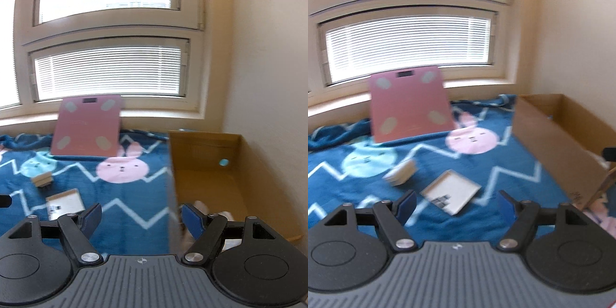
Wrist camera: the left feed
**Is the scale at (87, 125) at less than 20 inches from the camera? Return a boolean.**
false

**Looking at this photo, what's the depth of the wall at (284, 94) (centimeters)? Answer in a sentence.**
The range from the camera to the wall at (284, 94) is 30.6 centimeters.

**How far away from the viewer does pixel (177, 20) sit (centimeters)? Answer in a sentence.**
The distance between the lens and pixel (177, 20) is 53.2 centimeters.

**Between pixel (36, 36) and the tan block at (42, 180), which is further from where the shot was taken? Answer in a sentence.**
Measured from the camera, the farther of the tan block at (42, 180) and pixel (36, 36) is pixel (36, 36).

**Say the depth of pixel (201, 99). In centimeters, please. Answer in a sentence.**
Relative to the camera, pixel (201, 99) sits at a depth of 68.4 centimeters.

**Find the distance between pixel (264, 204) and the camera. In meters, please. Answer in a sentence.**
Relative to the camera, pixel (264, 204) sits at a depth of 0.321 meters.

